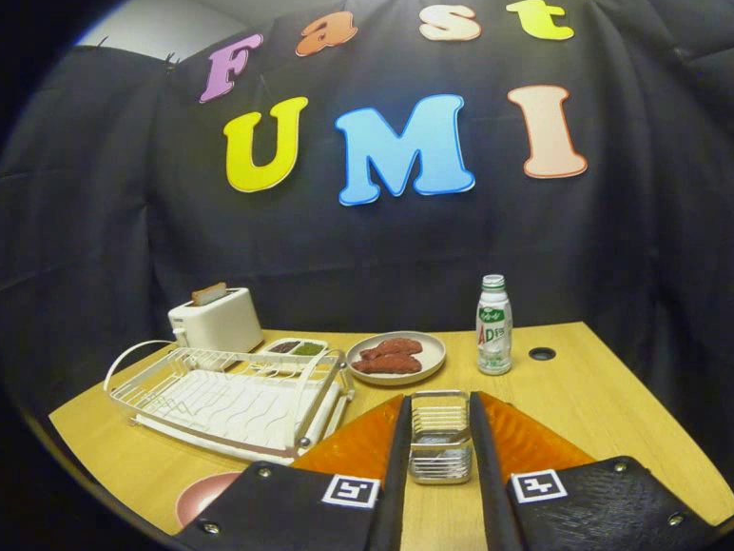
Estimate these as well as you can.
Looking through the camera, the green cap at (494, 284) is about 18.1 in away.
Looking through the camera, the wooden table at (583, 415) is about 12.2 in away.
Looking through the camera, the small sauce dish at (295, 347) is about 28.0 in away.
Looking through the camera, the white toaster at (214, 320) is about 24.8 in away.
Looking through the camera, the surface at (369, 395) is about 19.8 in away.
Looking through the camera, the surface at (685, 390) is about 15.5 in away.
